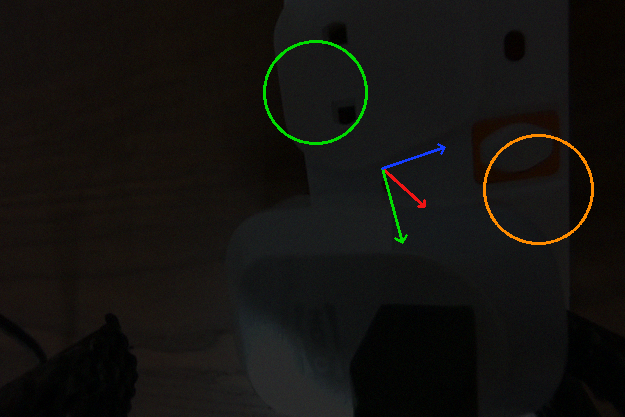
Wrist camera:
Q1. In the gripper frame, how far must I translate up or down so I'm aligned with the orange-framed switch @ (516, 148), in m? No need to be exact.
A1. up: 0.05 m

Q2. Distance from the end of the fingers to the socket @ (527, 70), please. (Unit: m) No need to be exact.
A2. 0.08 m

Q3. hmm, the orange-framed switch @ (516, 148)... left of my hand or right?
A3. right

